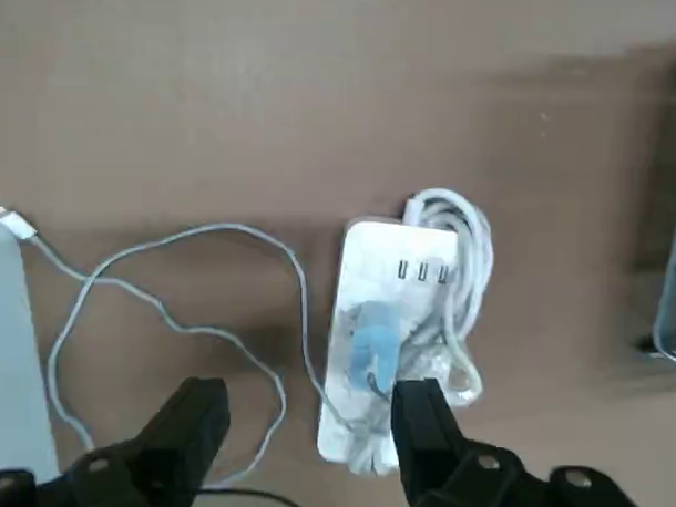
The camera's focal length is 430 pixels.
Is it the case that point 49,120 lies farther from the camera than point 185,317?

No

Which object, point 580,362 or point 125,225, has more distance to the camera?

Point 580,362

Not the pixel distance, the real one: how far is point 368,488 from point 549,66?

370 mm

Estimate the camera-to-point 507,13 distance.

293 mm

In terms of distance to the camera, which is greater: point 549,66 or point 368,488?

Point 368,488

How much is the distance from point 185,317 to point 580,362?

350 mm

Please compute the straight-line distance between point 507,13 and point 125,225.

290 mm

